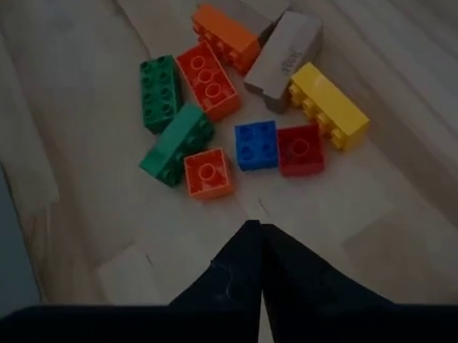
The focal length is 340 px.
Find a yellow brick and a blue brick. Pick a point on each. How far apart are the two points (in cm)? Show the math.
Yellow brick: pixel (325, 105), depth ≈ 24.1 cm
Blue brick: pixel (254, 134), depth ≈ 26.1 cm
Offset across the image ≈ 5.3 cm
Depth offset = 26.1 - 24.1 = 2.0 cm
Total distance = √(offset across the image² + depth offset²) = √(5.3² + 2.0²) = 5.7 cm
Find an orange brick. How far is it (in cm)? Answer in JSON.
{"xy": [233, 43], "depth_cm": 27.5}
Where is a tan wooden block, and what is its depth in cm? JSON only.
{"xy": [291, 49], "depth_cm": 27.0}
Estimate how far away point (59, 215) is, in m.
0.306
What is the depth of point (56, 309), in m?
0.035
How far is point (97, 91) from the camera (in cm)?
33.6
